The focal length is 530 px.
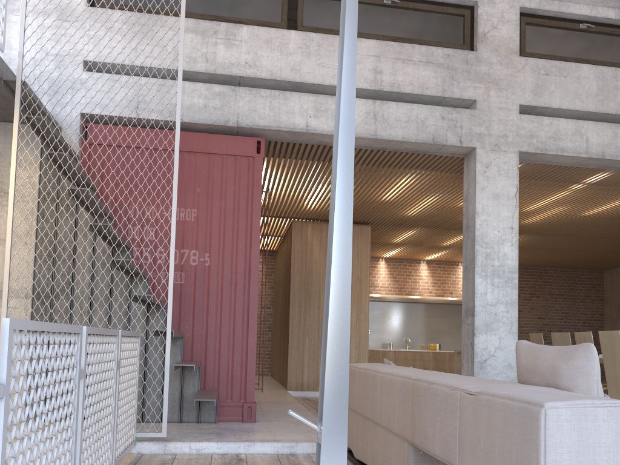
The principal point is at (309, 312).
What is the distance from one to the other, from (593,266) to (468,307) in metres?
10.1

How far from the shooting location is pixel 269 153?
6.48 m

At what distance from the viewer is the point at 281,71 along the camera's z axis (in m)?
5.80

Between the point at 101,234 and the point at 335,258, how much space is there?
12.1 ft

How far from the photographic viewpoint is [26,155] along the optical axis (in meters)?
5.35

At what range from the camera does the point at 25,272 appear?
5.30 m

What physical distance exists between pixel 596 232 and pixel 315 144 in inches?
269

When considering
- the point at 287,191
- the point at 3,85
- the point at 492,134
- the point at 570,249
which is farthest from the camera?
the point at 570,249

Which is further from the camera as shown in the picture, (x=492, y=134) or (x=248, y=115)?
(x=492, y=134)

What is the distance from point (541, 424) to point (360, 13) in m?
5.78

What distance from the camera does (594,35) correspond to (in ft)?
21.4

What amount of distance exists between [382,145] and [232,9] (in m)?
2.22

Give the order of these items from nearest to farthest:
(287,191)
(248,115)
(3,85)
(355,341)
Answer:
(3,85)
(248,115)
(287,191)
(355,341)

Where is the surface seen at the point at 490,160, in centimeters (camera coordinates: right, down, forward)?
(207, -175, 610)

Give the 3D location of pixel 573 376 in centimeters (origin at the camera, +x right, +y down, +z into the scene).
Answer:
(104, 25, 210)

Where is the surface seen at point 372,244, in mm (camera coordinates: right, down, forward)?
(1436, -1564, 12287)

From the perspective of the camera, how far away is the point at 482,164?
609 centimetres

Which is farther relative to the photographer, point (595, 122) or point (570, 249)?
point (570, 249)

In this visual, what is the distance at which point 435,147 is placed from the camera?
612cm

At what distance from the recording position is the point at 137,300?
4774 mm

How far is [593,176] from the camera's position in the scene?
699 centimetres

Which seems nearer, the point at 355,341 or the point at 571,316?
the point at 355,341

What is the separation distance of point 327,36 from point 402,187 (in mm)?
2503
